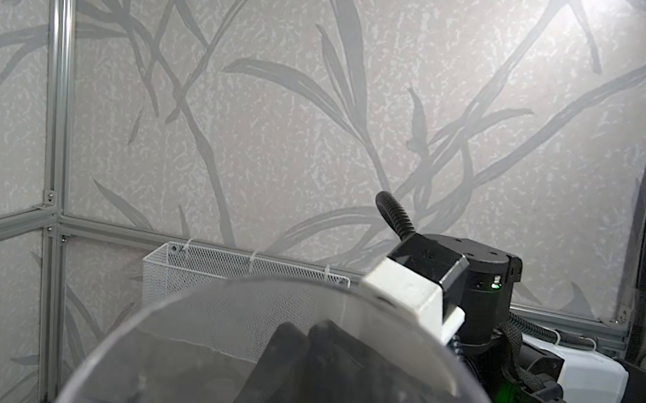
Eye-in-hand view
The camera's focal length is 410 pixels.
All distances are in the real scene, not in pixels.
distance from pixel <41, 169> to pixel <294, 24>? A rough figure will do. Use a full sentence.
The vector from pixel <41, 169> to pixel <294, 24> has a length of 22 inches.
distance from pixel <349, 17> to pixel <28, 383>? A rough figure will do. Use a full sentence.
The vector from pixel <349, 17> to pixel <28, 383> has a length of 37 inches.
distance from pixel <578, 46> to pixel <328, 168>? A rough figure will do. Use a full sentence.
The vector from pixel <578, 46> to pixel <328, 168> has a length of 16 inches.
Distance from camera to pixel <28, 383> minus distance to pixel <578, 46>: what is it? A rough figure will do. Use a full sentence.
Compared with pixel <578, 46>, pixel <28, 383> is farther from the lens by 6 inches.
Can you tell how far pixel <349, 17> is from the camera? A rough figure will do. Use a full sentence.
As far as I can tell, pixel <349, 17> is 27 inches from the camera.
